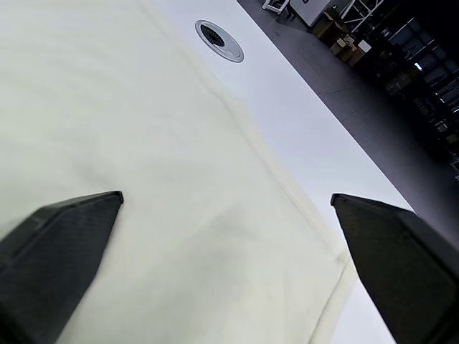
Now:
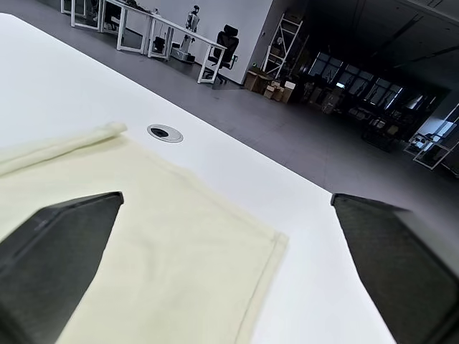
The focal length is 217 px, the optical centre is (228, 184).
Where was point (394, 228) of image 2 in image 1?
on the gripper
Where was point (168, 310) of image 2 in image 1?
out of view
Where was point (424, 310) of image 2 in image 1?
on the gripper
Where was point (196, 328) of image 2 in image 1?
out of view
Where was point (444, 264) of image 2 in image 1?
on the gripper
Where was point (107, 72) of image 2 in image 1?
out of view
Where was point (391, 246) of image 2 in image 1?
on the gripper
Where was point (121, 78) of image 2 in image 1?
out of view
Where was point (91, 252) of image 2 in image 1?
on the gripper
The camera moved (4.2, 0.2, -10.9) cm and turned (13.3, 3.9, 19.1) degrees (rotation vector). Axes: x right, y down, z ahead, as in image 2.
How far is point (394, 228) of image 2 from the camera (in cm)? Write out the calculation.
Same point in image 1: it moves with the camera, so can't triangulate
Estimated depth ~ 6.2 cm
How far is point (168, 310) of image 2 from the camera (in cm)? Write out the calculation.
Same point in image 1: out of view, so can't triangulate
Estimated depth ~ 15.5 cm
